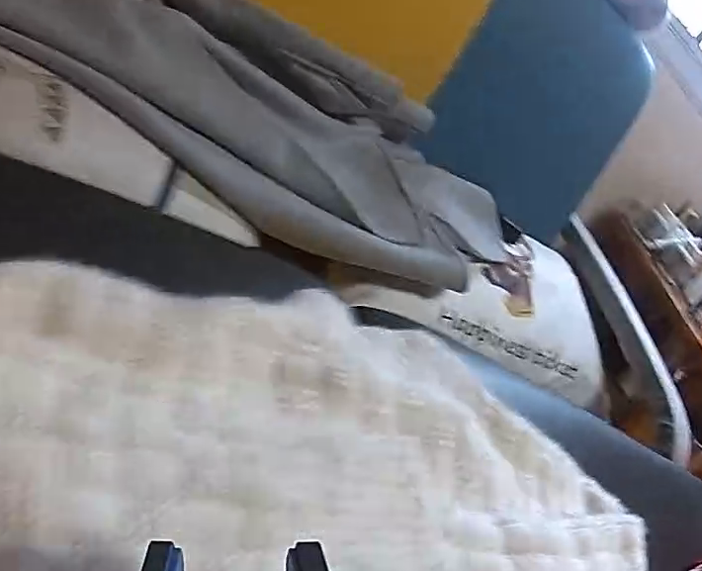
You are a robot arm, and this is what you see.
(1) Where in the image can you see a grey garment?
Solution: (x=247, y=102)
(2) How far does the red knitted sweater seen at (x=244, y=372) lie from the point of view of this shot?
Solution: No red knitted sweater visible.
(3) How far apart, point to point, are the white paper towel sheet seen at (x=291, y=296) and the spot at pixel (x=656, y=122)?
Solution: No white paper towel sheet in view.
